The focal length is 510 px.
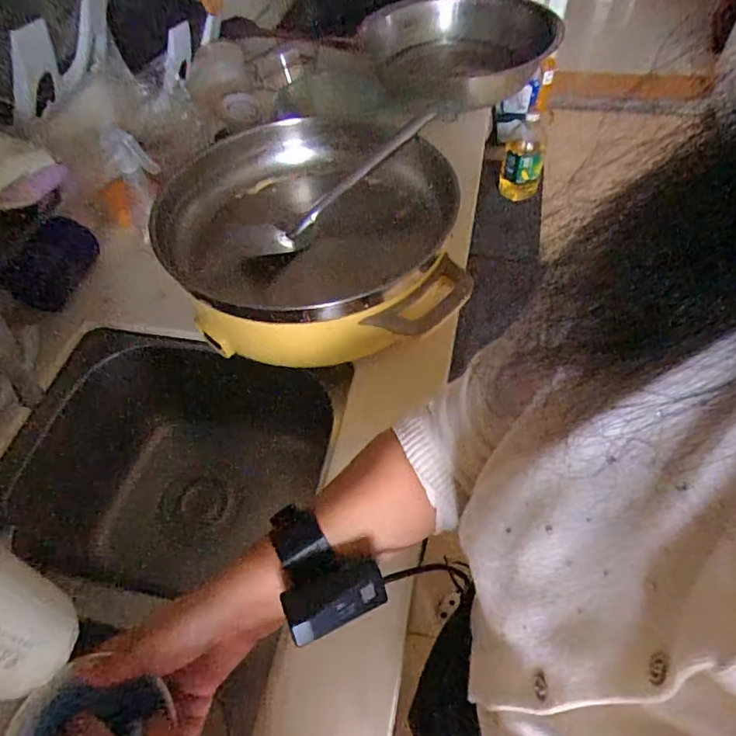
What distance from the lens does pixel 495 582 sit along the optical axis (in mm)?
261

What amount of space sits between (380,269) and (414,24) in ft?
2.119

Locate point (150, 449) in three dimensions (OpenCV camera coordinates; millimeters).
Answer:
(-287, 108, 677)

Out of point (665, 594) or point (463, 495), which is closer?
point (665, 594)

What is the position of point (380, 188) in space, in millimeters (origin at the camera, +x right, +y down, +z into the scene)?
(17, -235, 671)

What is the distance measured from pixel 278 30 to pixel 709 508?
1.248 metres

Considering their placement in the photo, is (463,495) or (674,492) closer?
(674,492)

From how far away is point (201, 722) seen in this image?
378mm

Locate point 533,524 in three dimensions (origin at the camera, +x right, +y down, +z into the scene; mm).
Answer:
(76, 72, 235)

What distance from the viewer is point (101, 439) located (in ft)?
2.145

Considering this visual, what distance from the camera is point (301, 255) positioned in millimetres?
642

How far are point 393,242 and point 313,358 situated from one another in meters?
0.232

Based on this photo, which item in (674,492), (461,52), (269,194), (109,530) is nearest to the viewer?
(674,492)

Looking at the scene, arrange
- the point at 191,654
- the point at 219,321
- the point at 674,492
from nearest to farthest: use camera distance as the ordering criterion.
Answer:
the point at 674,492, the point at 191,654, the point at 219,321

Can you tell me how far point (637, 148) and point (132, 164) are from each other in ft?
7.387

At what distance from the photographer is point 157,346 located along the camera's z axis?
2.222 ft

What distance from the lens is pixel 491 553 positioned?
10.37 inches

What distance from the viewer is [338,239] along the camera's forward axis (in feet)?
2.210

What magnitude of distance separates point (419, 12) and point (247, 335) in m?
0.843

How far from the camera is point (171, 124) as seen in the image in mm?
817

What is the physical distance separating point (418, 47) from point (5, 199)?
886mm

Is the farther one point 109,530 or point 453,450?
point 109,530

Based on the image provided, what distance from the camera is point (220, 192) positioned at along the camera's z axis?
0.708 m
